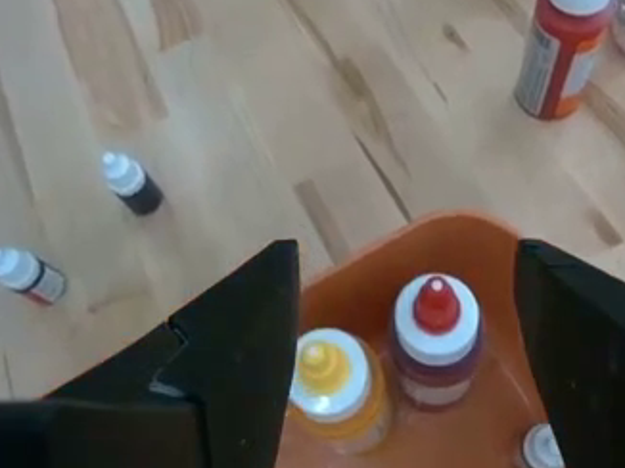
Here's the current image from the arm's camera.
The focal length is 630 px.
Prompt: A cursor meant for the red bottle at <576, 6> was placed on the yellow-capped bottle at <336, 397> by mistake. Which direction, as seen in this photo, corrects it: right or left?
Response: right

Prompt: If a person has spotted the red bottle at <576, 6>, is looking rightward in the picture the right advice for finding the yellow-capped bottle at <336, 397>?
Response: no

